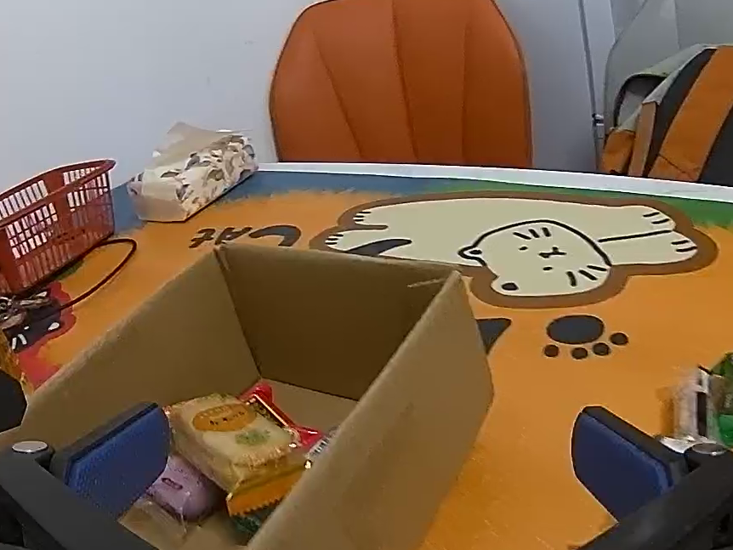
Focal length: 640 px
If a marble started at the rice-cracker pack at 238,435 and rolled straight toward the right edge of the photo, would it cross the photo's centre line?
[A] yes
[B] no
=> A
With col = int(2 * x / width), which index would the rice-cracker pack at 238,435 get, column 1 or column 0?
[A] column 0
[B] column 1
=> A
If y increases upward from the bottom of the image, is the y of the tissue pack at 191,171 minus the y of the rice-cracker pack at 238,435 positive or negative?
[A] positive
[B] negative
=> A
